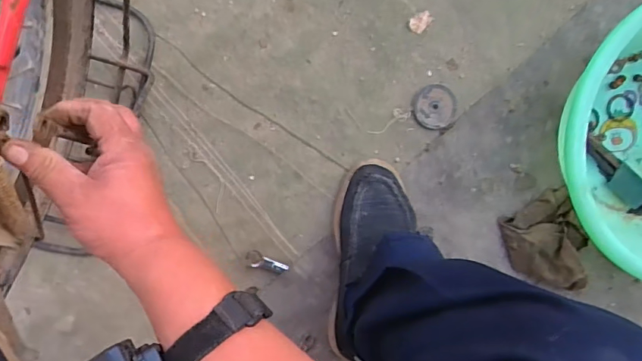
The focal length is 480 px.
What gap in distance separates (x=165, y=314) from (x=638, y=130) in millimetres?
637

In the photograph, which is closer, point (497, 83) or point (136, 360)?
point (136, 360)

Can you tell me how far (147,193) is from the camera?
0.34 metres

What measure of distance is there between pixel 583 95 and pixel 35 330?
2.451ft

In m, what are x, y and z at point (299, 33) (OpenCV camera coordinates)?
(-0.027, -0.189, 0.612)

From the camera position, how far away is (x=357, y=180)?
62.0 centimetres

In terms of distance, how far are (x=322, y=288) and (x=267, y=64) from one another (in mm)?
305

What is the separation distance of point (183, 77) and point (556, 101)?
1.616 ft

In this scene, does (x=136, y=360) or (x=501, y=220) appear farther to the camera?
(x=501, y=220)

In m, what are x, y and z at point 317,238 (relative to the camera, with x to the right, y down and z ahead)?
(-0.004, 0.079, 0.648)

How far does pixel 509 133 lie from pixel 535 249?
0.522ft

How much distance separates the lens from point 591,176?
2.114ft

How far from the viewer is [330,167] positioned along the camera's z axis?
63.8cm

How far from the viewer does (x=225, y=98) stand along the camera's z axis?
2.067 ft

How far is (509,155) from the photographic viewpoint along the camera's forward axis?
0.65 m

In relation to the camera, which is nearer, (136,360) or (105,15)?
(136,360)

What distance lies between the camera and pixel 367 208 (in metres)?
0.61

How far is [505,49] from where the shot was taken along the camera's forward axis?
628 millimetres

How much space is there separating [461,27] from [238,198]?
37.0cm

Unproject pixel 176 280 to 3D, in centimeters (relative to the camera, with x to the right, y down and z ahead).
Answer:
(-9.5, 6.6, 31.5)

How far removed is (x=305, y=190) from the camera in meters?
0.65
